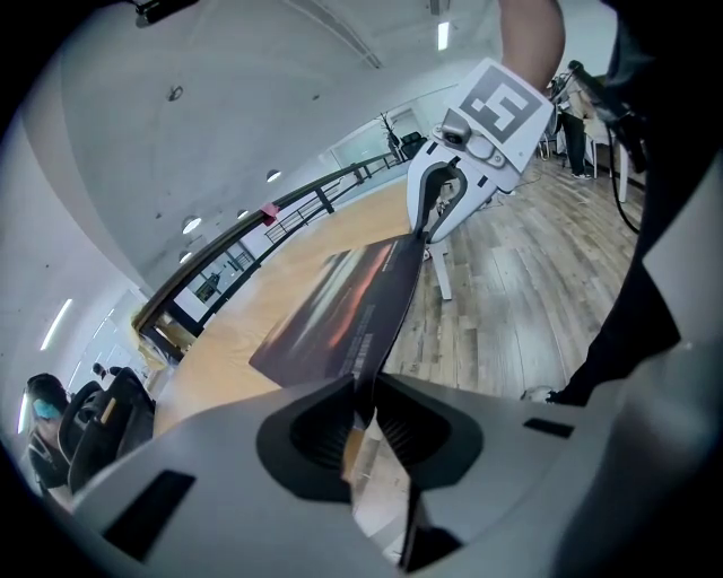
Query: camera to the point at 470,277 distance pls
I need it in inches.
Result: 44.1 inches
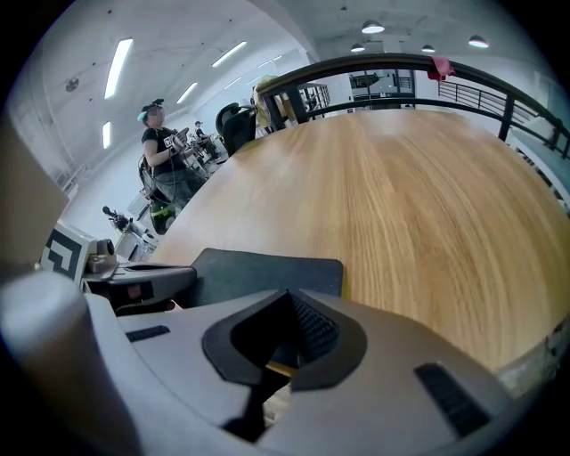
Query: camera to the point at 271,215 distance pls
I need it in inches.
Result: 8.9 inches
